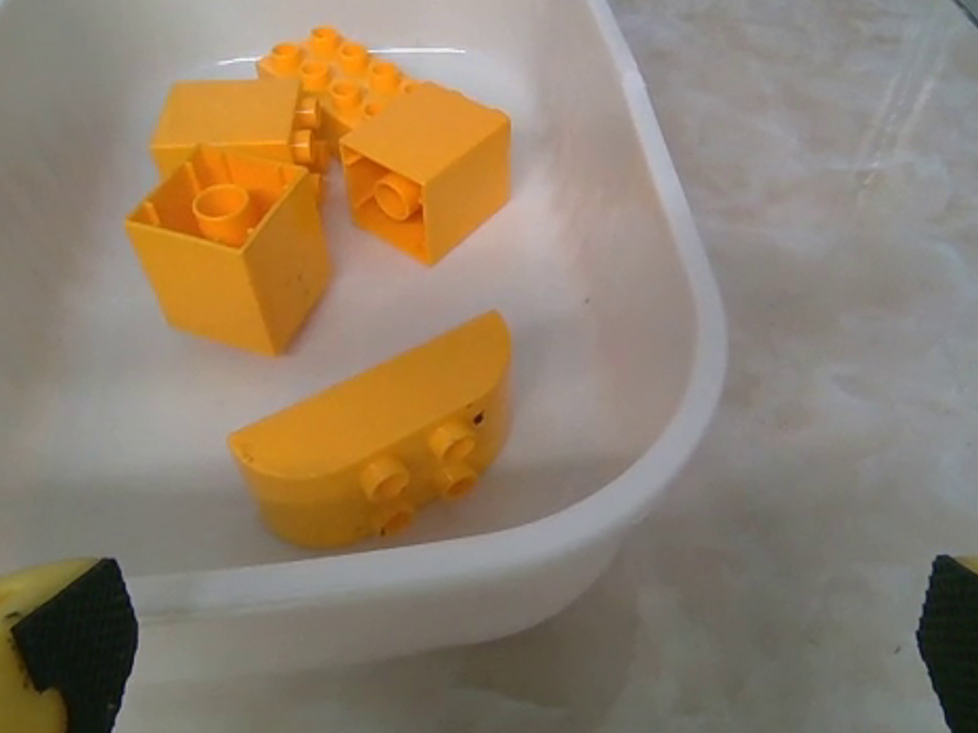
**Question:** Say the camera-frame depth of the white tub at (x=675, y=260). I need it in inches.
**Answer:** around 6.3 inches

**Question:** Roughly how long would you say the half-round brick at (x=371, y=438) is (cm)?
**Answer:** around 5.7 centimetres

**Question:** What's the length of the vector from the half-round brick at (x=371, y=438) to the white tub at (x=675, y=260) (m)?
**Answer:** around 0.069 metres

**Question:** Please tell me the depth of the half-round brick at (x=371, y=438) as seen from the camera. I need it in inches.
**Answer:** around 6.5 inches

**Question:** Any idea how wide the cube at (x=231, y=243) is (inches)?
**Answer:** around 2.1 inches

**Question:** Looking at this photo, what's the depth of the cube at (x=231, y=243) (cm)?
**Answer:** around 19.6 centimetres

